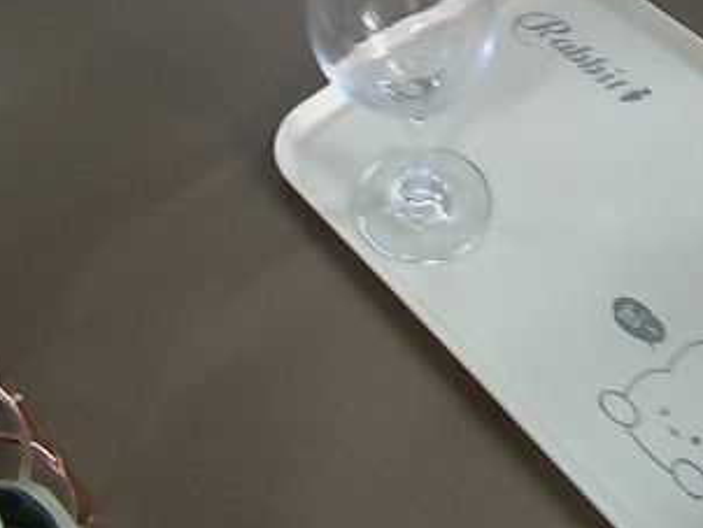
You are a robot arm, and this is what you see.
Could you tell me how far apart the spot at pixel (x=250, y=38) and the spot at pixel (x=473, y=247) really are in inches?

7.6 in.

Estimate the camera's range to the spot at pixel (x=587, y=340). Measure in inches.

19.9 in.

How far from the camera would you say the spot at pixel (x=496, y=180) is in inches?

21.8 in.

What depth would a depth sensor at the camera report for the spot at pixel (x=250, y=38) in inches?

24.5 in.

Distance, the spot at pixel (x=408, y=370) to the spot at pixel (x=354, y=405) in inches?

1.2 in.

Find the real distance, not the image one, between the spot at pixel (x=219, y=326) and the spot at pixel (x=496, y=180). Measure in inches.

6.3 in.

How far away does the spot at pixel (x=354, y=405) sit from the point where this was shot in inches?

19.8 in.

